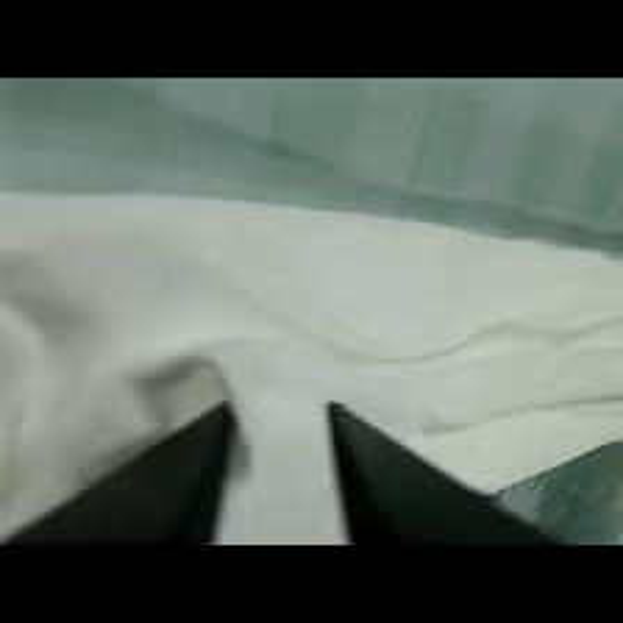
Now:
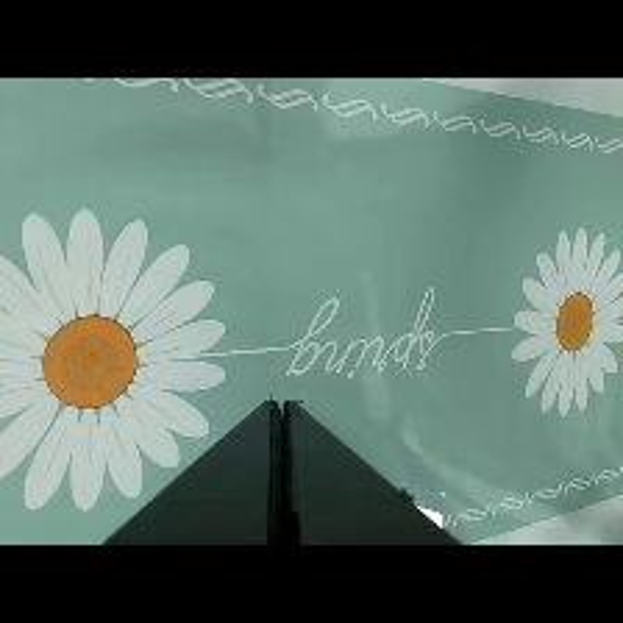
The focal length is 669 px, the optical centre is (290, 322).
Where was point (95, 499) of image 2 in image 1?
out of view
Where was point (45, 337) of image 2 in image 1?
out of view
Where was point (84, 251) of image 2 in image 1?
out of view
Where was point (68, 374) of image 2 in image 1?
out of view
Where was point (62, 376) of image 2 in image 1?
out of view
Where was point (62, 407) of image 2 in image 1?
out of view
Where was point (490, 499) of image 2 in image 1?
out of view
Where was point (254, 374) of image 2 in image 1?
out of view
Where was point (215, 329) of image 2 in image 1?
out of view
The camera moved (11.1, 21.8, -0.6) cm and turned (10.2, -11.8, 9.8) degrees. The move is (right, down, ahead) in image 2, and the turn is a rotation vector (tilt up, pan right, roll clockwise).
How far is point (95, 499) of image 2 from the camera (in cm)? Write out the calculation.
In image 1: out of view, so can't triangulate
Depth by eye: about 27.9 cm
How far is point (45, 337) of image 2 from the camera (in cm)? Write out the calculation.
In image 1: out of view, so can't triangulate
Depth by eye: about 26.0 cm
